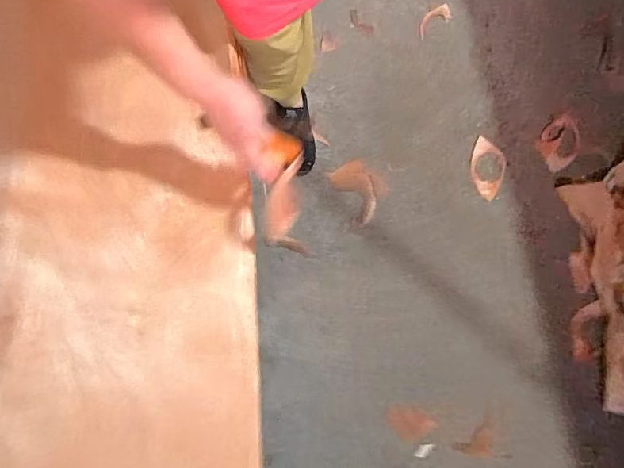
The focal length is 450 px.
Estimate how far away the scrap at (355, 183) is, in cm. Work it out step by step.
Endpoints: (333, 170), (370, 221)
Physical size ≈ 15.9 cm
Size in the image = √((370 − 333)² + (221 − 170)²) = 63 px
Distance = focal length × physical size / size in the image = 450 × 15.9 / 63 = 113.6 cm
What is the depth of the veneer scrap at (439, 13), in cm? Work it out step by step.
Endpoints: (418, 29), (450, 8)
Physical size ≈ 10.6 cm
Size in the image = √((450 − 418)² + (29 − 8)²) = 38 px
Distance = focal length × physical size / size in the image = 450 × 10.6 / 38 = 125.5 cm
